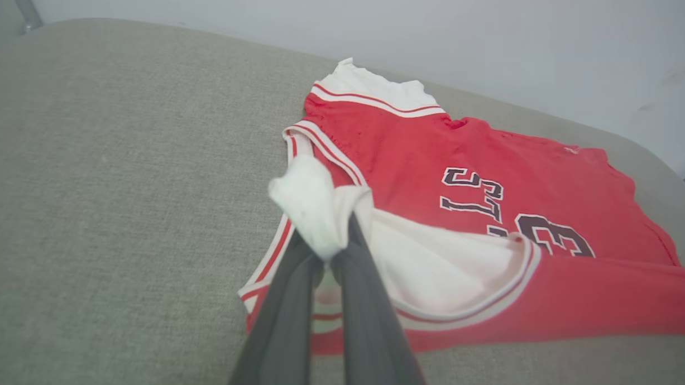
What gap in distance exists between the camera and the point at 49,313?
0.14 metres

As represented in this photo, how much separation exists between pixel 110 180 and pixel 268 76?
0.651ft

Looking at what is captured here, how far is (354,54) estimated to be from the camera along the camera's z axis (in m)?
0.55

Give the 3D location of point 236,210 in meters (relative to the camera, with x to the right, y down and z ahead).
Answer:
(-0.076, 0.012, 0.199)

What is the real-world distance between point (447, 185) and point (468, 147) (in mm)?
64

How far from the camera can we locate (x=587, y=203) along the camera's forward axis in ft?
1.01

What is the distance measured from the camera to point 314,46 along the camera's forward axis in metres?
0.53

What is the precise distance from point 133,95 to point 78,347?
0.21 meters

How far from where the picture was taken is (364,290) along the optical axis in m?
0.07

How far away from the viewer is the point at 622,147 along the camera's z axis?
44.8 centimetres

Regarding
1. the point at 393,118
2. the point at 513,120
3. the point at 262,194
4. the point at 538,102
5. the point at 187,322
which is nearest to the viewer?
the point at 187,322

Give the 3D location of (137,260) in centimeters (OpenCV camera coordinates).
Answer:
(-12.4, 4.1, 16.4)

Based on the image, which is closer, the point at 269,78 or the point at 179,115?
the point at 179,115

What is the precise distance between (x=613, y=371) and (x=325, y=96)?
34.5 cm

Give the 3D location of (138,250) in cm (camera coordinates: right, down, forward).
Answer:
(-12.6, 3.6, 16.8)

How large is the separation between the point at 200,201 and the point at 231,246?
4.3 centimetres

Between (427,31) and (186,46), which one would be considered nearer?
(186,46)

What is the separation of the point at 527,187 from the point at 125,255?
0.36 m

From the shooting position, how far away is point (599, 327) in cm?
21.2

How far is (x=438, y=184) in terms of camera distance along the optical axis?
26.0cm

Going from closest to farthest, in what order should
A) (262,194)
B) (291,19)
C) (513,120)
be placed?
(262,194), (513,120), (291,19)

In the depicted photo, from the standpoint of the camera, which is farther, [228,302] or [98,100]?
[98,100]

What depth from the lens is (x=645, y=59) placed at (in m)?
0.56
